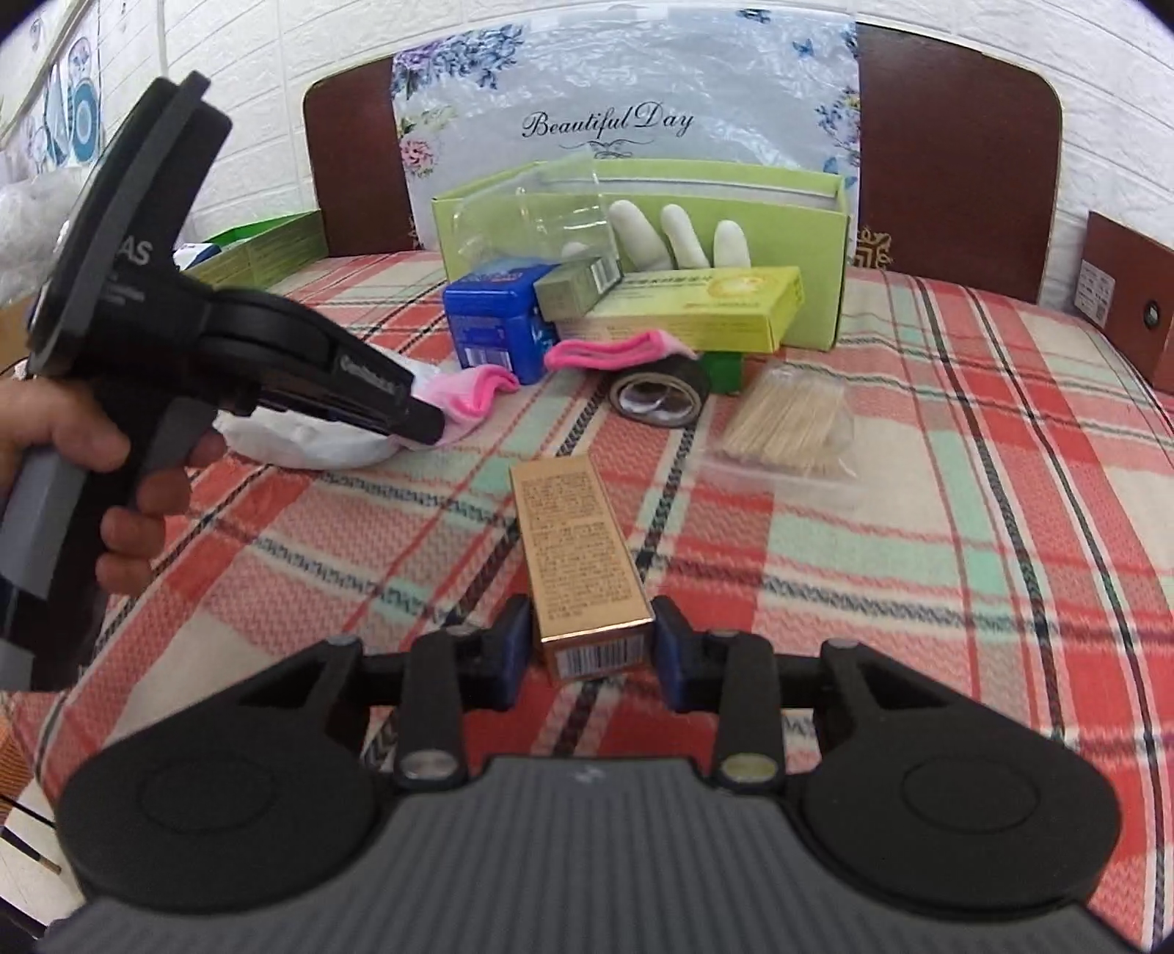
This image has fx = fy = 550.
**Question:** How far should the jaws open to grab the gold carton at (x=577, y=558)? Give it in centimeters. Round it.
**Answer:** 3cm

**Question:** Say the depth of the small green block at (x=727, y=371). Give it in centimeters. Round it.
**Answer:** 26cm

**Question:** What's the distance from my viewpoint to the gold carton at (x=577, y=558)? Give it in centimeters. Round it.
**Answer:** 14cm

**Question:** If you stretched a string from the gold carton at (x=577, y=558) straight to the tape roll at (x=661, y=390), how long would it be? Give it in centimeters. Round it.
**Answer:** 13cm

**Question:** Depth reading at the tape roll at (x=661, y=390)? Give it in centimeters. Round it.
**Answer:** 25cm

